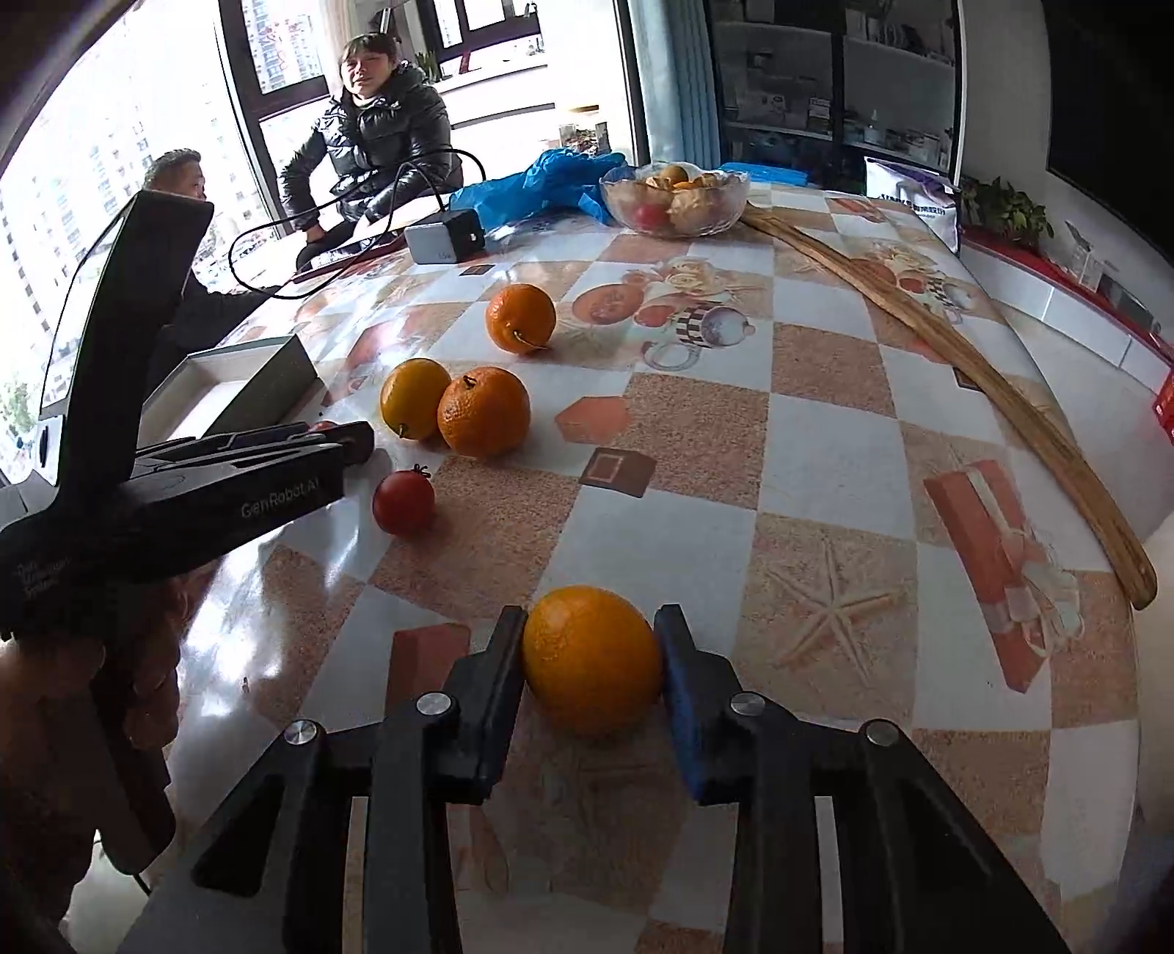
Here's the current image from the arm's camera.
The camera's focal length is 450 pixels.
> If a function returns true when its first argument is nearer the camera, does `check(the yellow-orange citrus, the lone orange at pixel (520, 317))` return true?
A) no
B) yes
B)
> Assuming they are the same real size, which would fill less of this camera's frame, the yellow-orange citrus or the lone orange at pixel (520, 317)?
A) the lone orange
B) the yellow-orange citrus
A)
